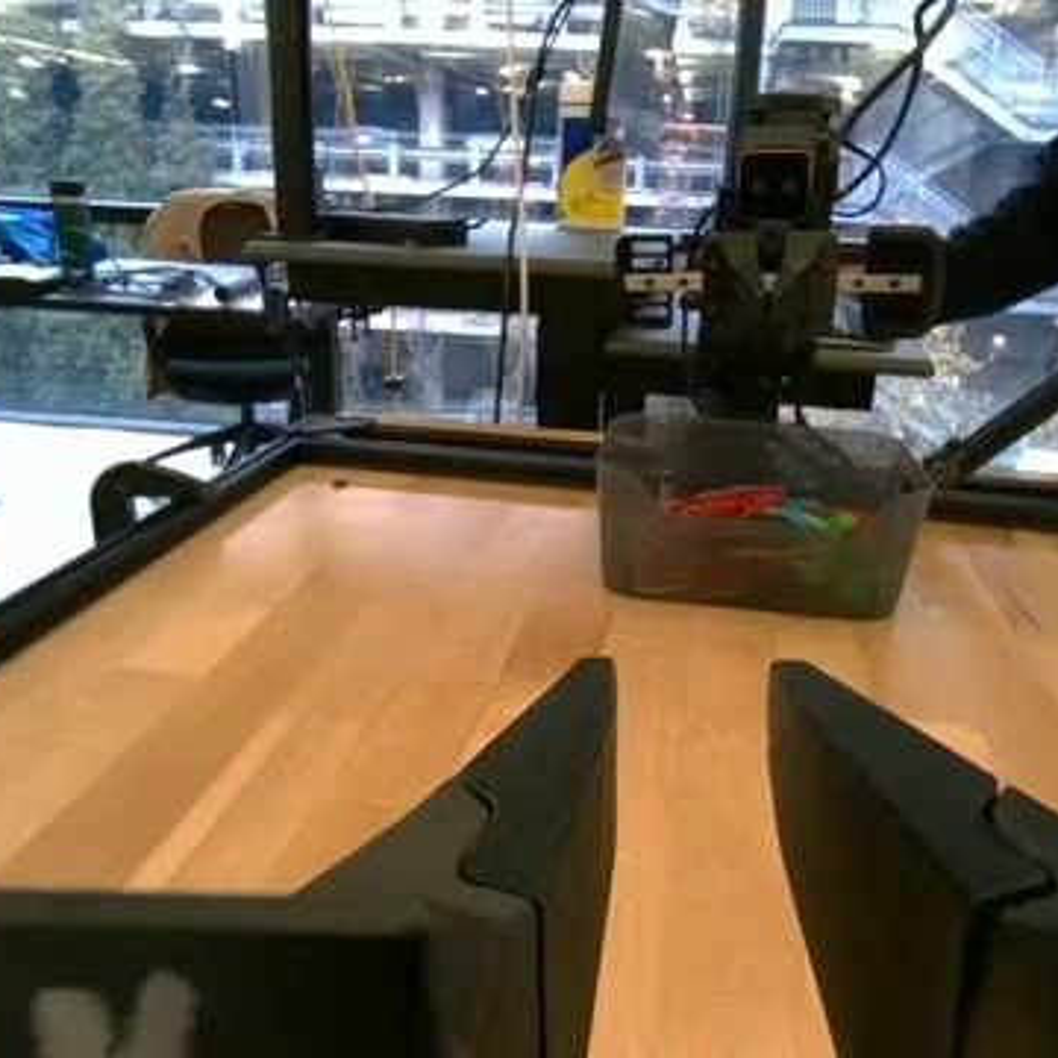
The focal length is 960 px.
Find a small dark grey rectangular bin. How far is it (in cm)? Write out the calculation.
Pixel: (762, 512)
Opposite edges: (599, 500), (918, 530)
Span in pixels = sqrt((918 - 599)^2 + (530 - 500)^2) = 320 px
Actual span: about 18.5 cm
Depth = focal length * actual span / span in pixels = 960 * 18.5 / 320 = 55.5 cm
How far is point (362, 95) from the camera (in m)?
3.316
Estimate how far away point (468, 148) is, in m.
3.311
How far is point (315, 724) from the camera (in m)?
0.429
